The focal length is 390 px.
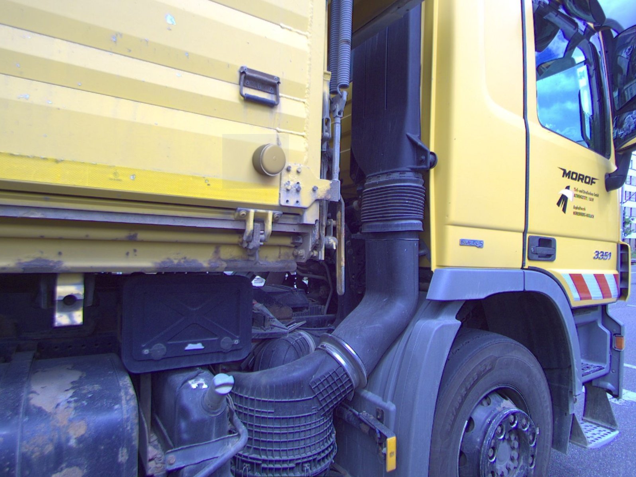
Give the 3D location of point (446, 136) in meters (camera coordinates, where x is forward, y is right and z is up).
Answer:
(1.52, 0.49, 0.37)

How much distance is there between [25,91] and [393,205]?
50.9 inches

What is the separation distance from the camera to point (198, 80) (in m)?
1.08

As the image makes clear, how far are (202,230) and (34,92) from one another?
0.60 meters

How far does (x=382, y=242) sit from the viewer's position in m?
1.68

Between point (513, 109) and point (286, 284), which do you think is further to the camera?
point (286, 284)

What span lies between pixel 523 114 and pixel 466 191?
0.66 m

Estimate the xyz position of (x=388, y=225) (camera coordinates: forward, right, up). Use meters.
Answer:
(1.70, 0.30, 0.05)

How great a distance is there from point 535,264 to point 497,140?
2.03 ft

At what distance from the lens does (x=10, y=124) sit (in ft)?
3.43

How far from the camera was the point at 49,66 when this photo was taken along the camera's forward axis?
1.12 metres

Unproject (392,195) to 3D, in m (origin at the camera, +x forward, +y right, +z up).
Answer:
(1.62, 0.30, 0.17)

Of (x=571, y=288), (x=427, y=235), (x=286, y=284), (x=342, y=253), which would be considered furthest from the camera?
(x=286, y=284)

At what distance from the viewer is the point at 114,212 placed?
3.35 feet

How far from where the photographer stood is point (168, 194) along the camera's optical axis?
4.35ft

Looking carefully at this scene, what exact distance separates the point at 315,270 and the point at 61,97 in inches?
68.8

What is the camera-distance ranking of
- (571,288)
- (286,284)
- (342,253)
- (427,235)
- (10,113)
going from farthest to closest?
(286,284) > (571,288) > (342,253) > (427,235) > (10,113)

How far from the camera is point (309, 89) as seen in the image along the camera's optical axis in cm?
129

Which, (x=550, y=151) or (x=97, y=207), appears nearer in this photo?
(x=97, y=207)

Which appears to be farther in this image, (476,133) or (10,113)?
(476,133)

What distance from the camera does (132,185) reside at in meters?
1.26

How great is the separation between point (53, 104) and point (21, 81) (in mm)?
90

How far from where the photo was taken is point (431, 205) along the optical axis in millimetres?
1766
